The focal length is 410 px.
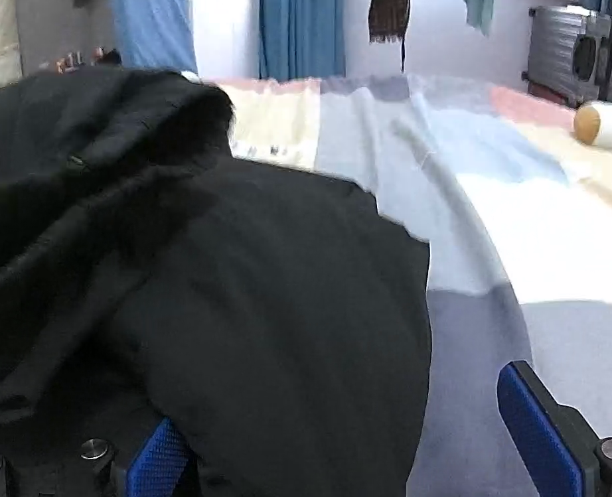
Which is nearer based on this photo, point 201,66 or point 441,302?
point 441,302

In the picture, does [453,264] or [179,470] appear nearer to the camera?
[179,470]

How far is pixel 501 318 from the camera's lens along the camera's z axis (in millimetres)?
211

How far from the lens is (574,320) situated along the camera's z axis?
208 millimetres

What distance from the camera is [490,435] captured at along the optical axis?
0.497 ft

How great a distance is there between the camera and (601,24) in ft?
3.463

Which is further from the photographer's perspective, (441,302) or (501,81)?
(501,81)

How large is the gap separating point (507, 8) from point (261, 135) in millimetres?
1814

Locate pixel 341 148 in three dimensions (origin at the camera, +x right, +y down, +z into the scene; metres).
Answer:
(0.037, -0.108, 0.427)

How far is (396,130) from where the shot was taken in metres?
0.456

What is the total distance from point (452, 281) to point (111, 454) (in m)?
0.220

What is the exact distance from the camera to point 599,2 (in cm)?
125.5

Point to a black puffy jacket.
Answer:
(172, 275)

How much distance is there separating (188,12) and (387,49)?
1075 mm

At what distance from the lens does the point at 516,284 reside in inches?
9.30

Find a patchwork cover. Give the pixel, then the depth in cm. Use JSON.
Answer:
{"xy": [589, 235], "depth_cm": 28.1}

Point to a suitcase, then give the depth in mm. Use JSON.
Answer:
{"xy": [569, 50], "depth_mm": 1241}

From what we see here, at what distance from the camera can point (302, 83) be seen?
0.659 metres

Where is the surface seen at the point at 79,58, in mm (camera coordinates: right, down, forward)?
(-807, -654, 1150)

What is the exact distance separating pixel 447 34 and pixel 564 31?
60.7 centimetres
